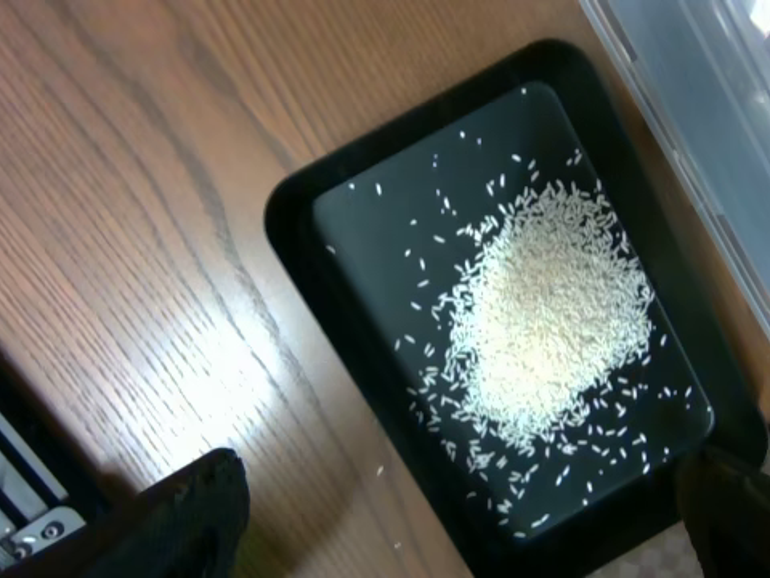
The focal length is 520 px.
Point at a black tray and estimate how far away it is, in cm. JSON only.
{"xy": [531, 106], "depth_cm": 30.0}
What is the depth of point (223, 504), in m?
0.09
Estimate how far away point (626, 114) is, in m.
0.30
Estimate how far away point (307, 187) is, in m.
0.28
